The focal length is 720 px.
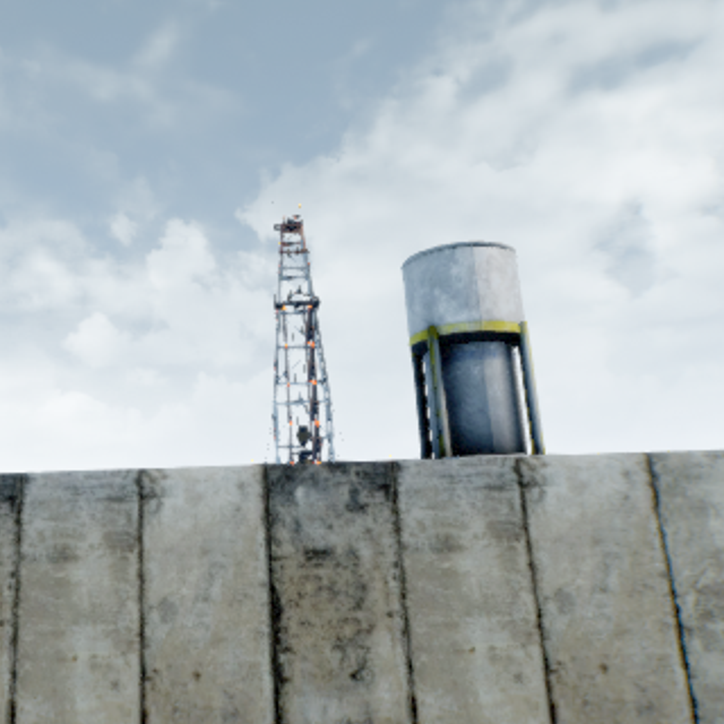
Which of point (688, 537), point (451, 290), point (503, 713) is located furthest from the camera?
point (451, 290)

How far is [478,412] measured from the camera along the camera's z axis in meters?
26.1

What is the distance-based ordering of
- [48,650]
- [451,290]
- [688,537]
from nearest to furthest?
1. [48,650]
2. [688,537]
3. [451,290]

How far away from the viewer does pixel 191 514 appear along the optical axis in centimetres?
693

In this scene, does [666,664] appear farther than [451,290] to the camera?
No

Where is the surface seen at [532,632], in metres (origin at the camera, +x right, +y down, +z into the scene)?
(1.48, 2.47, 7.16)

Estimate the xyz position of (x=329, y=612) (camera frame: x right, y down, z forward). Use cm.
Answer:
(-36, 234, 693)

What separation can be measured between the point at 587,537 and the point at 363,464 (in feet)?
7.12

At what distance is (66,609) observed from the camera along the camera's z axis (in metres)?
6.58

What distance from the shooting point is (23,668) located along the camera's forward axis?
641 centimetres

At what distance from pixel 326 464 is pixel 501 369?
20.1 meters

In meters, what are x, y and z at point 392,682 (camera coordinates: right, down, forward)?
(0.22, 2.91, 6.89)

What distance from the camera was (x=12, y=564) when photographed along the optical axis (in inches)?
259

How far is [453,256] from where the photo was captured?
88.0 feet

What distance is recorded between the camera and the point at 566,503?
7466 millimetres

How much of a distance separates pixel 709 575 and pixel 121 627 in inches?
216

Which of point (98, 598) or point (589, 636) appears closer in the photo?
point (98, 598)

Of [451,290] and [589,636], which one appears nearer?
[589,636]

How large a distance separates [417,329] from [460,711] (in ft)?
68.6

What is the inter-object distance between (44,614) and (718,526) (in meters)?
6.41

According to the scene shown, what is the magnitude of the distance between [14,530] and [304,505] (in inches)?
112

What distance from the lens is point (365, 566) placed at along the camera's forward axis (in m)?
7.07

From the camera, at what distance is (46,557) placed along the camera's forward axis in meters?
6.64
